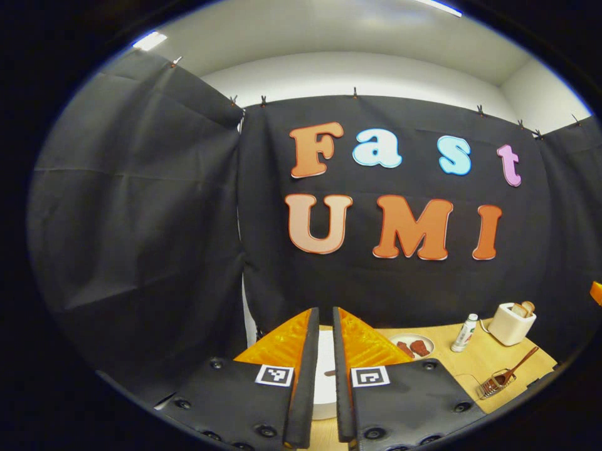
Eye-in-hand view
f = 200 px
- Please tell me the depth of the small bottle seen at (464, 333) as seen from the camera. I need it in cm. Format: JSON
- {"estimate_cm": 43.1}
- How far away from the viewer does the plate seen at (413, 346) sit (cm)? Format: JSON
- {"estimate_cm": 55.1}
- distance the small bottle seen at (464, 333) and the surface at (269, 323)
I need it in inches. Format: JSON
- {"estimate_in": 40.1}
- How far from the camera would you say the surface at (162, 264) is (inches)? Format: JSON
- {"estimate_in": 23.7}
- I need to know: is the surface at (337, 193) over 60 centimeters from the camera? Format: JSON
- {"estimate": true}
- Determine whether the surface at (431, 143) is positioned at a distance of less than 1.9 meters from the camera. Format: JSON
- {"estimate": true}
